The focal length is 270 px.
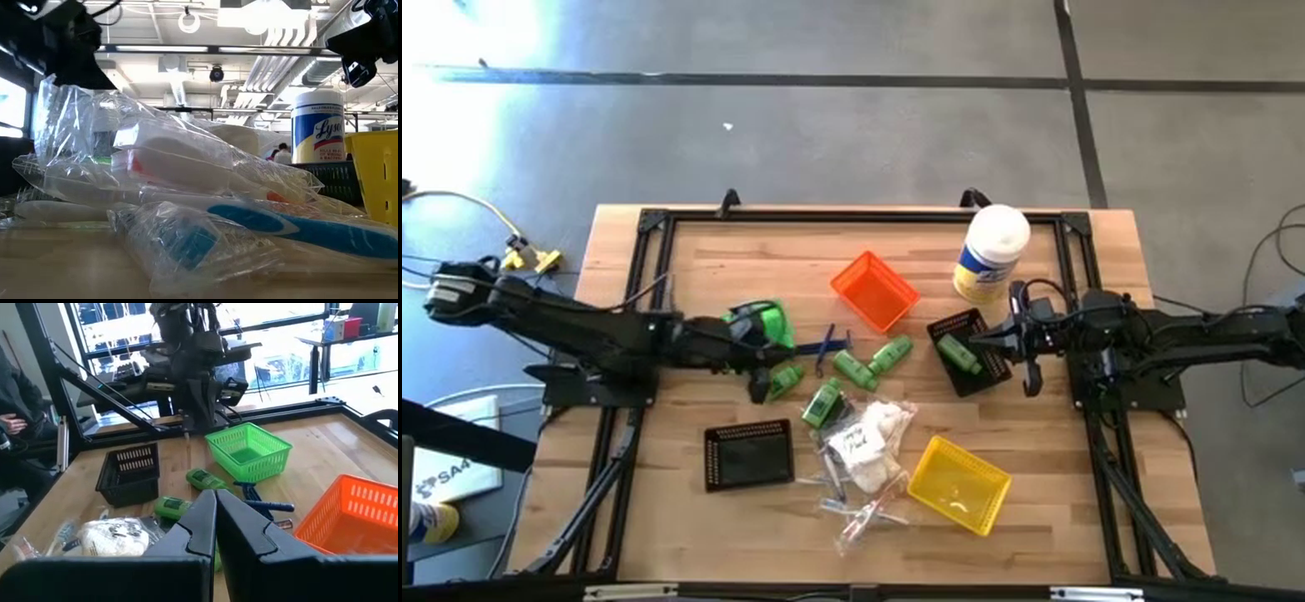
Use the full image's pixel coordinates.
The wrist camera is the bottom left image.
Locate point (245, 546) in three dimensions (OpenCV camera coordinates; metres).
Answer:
(0.011, 0.023, 0.067)

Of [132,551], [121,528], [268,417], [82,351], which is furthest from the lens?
[82,351]

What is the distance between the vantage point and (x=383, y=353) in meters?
3.354

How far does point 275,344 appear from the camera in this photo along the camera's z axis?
11.053 ft

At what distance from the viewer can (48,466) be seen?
0.768 metres

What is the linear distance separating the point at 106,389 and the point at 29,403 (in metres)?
0.934

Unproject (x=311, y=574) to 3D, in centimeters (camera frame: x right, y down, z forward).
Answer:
(1.6, 1.7, 3.8)

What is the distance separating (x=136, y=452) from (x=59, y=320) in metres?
3.036

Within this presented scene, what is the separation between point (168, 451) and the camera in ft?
2.167

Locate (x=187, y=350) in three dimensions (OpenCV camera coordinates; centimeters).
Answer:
(-1.8, -16.4, 42.7)

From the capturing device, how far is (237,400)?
0.494m

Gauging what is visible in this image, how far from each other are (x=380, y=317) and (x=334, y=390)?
1.299 meters

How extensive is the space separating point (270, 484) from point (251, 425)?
16.2cm

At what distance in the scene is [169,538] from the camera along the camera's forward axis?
0.065 meters

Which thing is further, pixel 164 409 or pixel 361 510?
pixel 164 409

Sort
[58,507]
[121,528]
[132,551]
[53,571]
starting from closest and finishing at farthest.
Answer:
[53,571] → [132,551] → [121,528] → [58,507]

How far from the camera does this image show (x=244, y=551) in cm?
6.8

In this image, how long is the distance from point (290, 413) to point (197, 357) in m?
0.387

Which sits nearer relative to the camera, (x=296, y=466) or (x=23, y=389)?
(x=296, y=466)

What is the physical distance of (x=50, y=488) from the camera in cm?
57.5

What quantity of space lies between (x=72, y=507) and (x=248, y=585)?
1.673 feet

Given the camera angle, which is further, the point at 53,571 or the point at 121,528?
the point at 121,528

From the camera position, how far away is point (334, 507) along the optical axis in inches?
14.46
